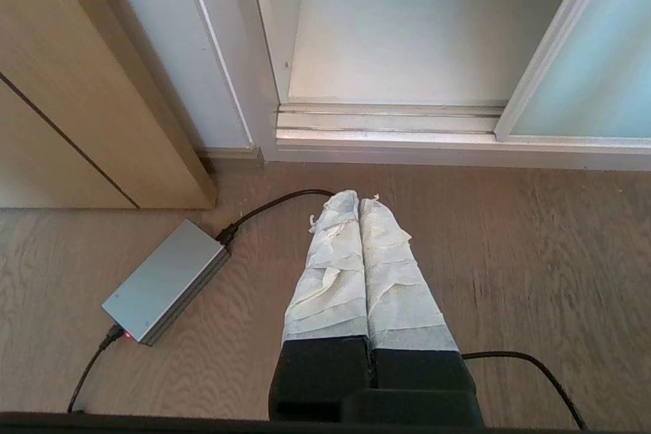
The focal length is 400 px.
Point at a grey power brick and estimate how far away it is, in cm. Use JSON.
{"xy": [166, 280], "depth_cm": 69.0}
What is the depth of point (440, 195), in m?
0.80
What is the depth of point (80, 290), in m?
0.75
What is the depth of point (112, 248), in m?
0.78
